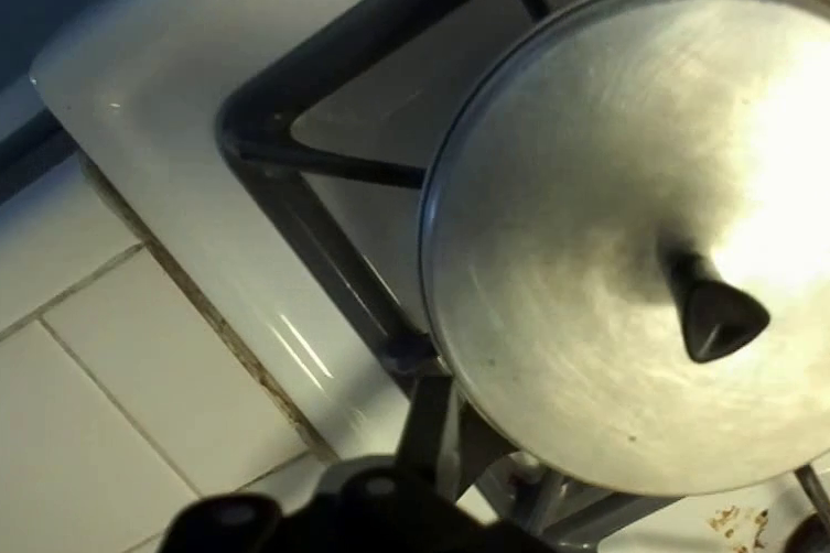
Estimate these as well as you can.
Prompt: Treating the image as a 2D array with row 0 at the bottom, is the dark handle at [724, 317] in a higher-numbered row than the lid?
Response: No

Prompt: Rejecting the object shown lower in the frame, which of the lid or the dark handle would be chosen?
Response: The lid

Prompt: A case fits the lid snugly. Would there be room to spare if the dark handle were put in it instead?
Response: Yes

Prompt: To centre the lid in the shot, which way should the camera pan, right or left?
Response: Right

